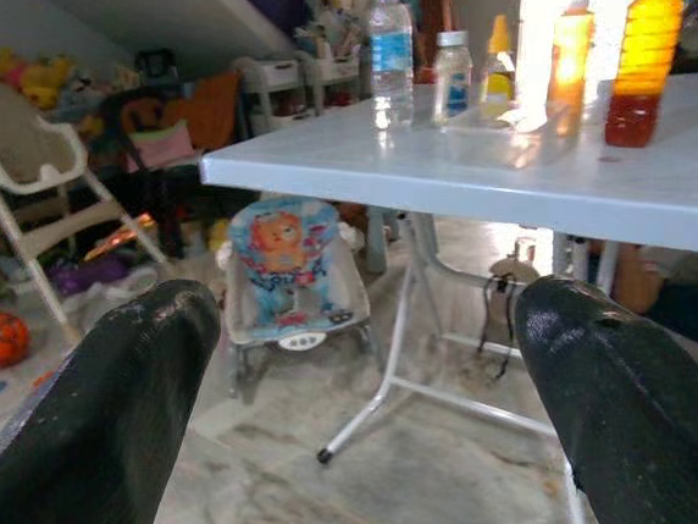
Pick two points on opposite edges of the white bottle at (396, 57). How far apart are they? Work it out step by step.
Real size ≈ 6.2 cm
Endpoints: (373, 58), (412, 57)
Size in pixels = √((412 − 373)² + (58 − 57)²) = 39 px
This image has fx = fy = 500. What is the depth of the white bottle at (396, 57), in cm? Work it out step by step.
Distance = focal length × real size / size in pixels = 500 × 6.2 / 39 = 79.5 cm
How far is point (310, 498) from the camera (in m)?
1.022
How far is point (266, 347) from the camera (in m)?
1.491
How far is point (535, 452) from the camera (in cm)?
106.2
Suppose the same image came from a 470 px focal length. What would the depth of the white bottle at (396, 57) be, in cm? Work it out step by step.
Distance = focal length × real size / size in pixels = 470 × 6.2 / 39 = 74.7 cm
